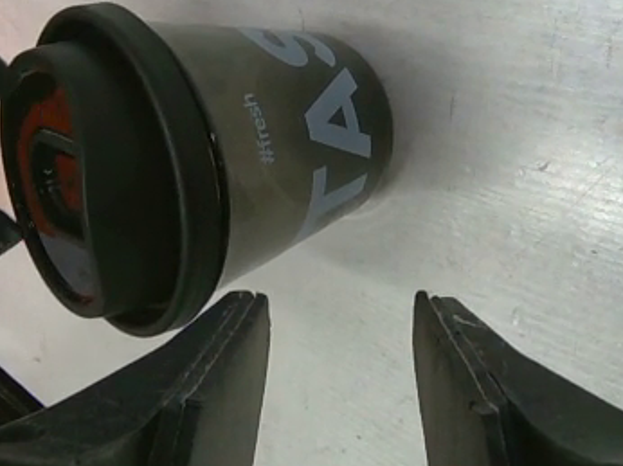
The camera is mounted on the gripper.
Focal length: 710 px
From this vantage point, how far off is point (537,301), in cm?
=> 22.1
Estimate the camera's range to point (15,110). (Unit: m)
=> 0.189
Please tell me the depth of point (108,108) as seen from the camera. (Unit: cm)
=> 15.8
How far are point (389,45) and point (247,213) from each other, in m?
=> 0.090
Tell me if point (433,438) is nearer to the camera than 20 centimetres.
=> Yes
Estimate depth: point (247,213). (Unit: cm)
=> 17.7
